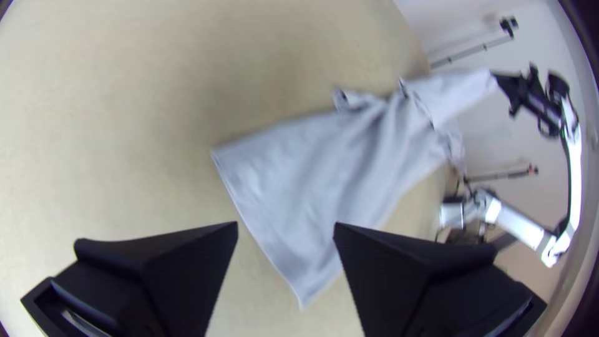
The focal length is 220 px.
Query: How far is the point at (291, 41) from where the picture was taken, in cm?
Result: The camera is 23.0 cm from the point at (291, 41).
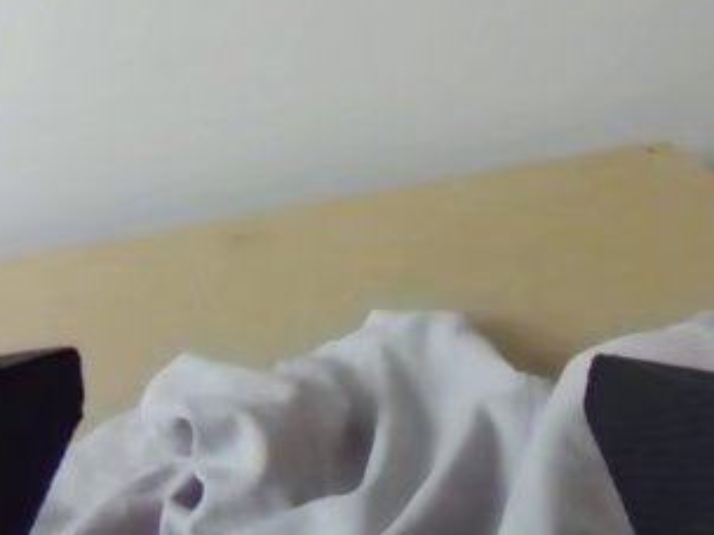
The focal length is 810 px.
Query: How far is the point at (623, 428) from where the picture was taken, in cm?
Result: The camera is 9.9 cm from the point at (623, 428).
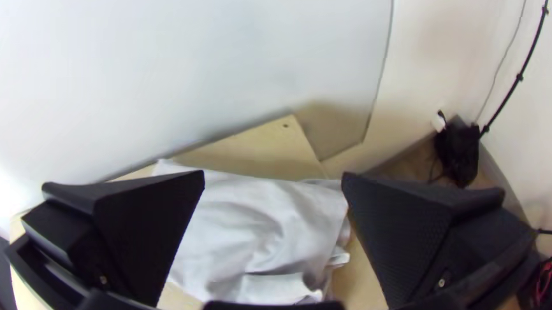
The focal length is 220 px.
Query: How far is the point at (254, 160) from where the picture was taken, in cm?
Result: The camera is 34.8 cm from the point at (254, 160).
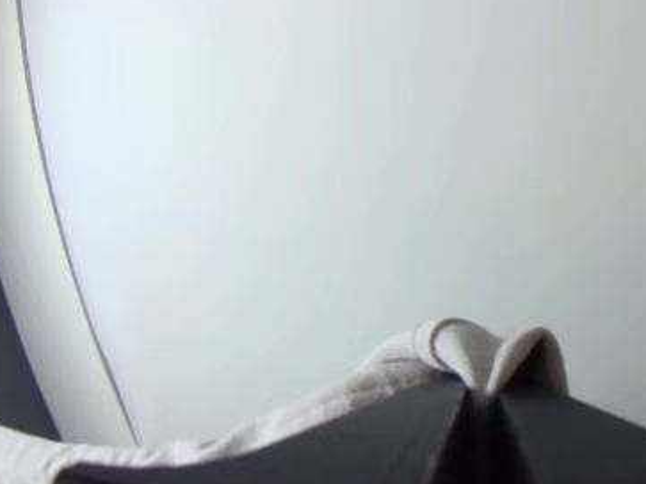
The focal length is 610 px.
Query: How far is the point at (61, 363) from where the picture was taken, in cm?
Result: The camera is 155.4 cm from the point at (61, 363).
